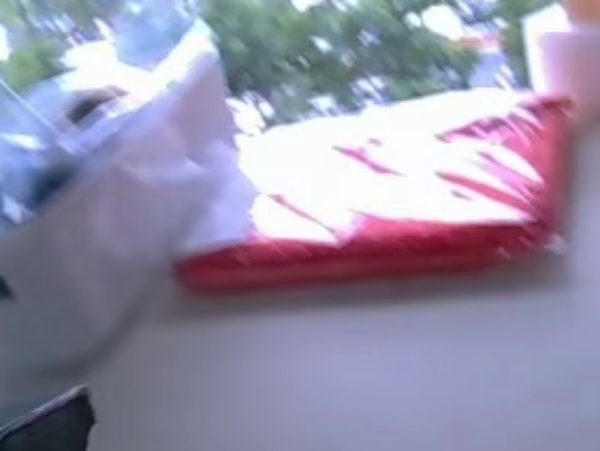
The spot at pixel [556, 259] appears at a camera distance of 38.0 cm.
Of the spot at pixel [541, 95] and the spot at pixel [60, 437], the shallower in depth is the spot at pixel [60, 437].
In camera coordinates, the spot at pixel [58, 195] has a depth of 43.7 cm.
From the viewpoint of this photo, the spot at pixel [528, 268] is 38.1 cm away.
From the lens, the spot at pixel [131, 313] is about 43.5 cm away.
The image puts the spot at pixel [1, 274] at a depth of 41.8 cm.
